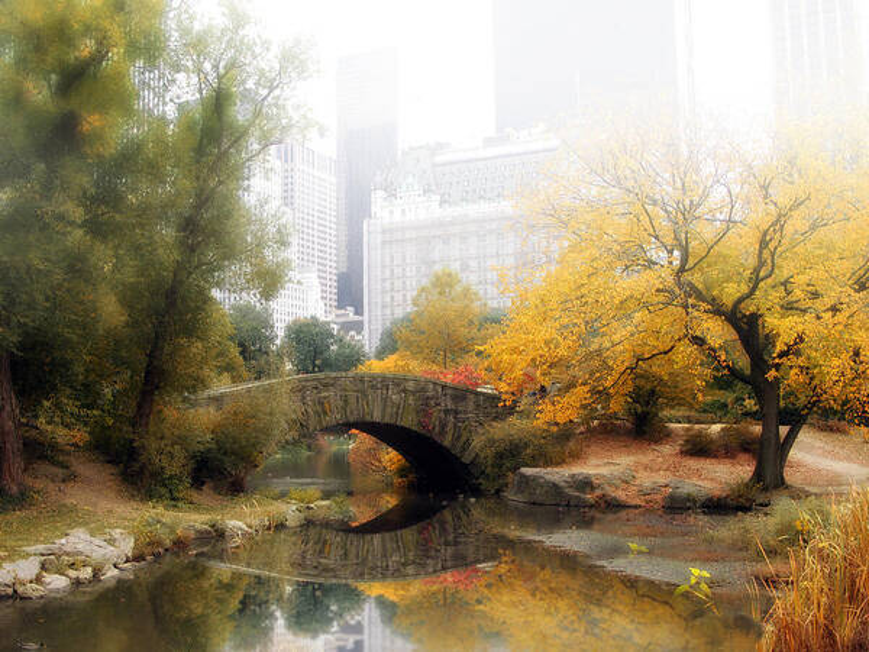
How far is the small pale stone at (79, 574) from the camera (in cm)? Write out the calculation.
Opposite edges: (65, 575), (93, 569)
Physical span ~ 31.8 cm
Span in the image = sqrt((93 - 65)**2 + (575 - 569)**2) = 29 px
Focal length ~ 830 px
Depth = focal length * physical span / span in the image = 830 * 31.8 / 29 = 910.1 cm
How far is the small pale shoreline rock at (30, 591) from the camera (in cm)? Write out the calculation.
Opposite edges: (15, 593), (46, 591)
Physical span ~ 31.8 cm
Span in the image = sqrt((46 - 15)**2 + (593 - 591)**2) = 31 px
Depth = focal length * physical span / span in the image = 830 * 31.8 / 31 = 851.4 cm
